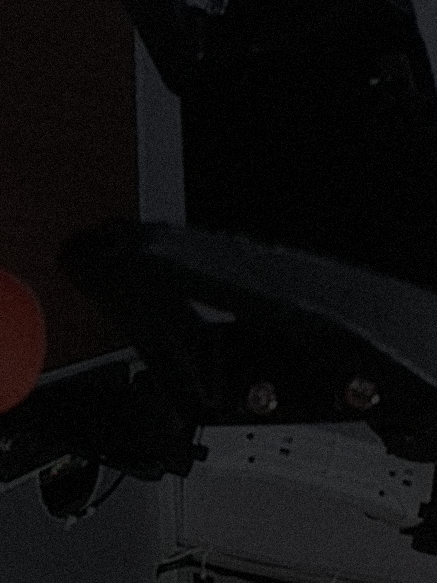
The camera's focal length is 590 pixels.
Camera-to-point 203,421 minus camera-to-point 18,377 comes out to 0.051 m.
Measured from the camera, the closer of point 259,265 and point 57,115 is point 259,265.
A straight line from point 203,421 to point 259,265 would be 0.054 m long.
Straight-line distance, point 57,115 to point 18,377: 0.498 m.
